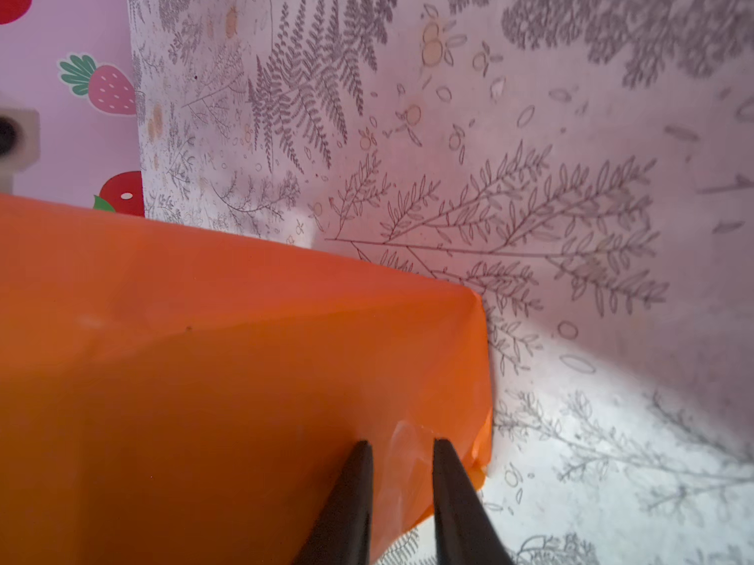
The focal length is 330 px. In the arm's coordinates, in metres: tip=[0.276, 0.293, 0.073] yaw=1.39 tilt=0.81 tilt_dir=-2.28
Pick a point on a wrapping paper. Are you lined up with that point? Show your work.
Wrapping paper: at (604, 150)
Where the gripper would land if it went straight down: (502, 391)
Gap right in the image ≈ 0.034 m
Gap up in the image ≈ 0.087 m
Image right, in the arm's axes = (cos(yaw), sin(yaw)) = (cos(1.39), sin(1.39)) = (0.180, 0.984)
Image up, in the arm's axes = (-sin(yaw), cos(yaw)) = (-0.984, 0.180)
Move = gap right * image right + gap up * image up = 0.034 * (0.180, 0.984) + 0.087 * (-0.984, 0.180) = (-0.079, 0.049) m
New position = tip + move = (0.276, 0.293) + (-0.079, 0.049) = (0.197, 0.342) m
Distance to move = sqrt((-0.079)^2 + 0.049^2) = 0.093 m
Lined up (within 0.02 m)? 0.093 >= 0.02, so no
